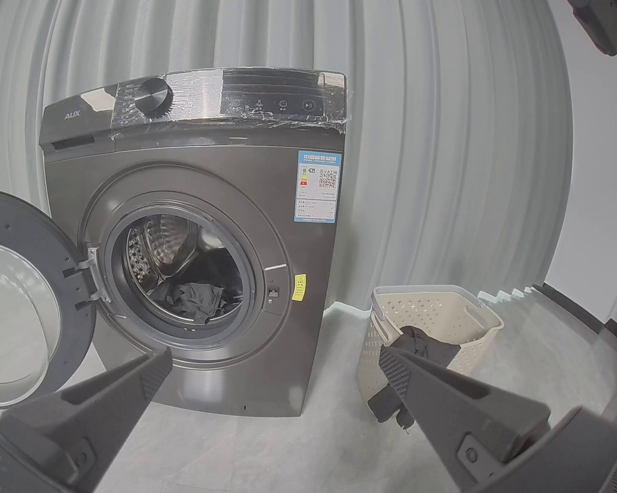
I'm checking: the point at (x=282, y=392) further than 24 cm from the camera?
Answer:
yes
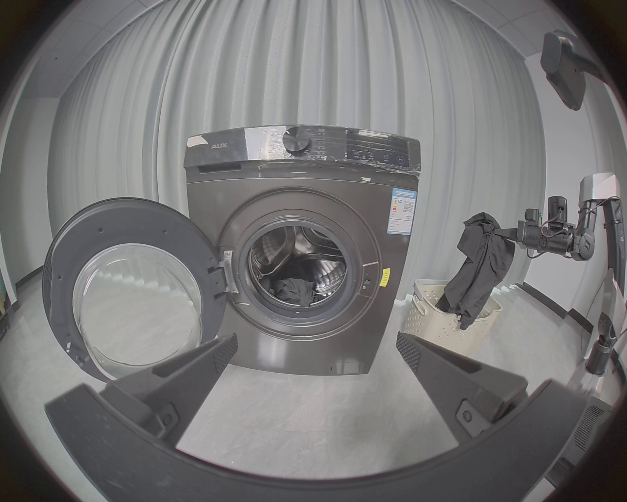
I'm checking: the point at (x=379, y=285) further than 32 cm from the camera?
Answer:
yes
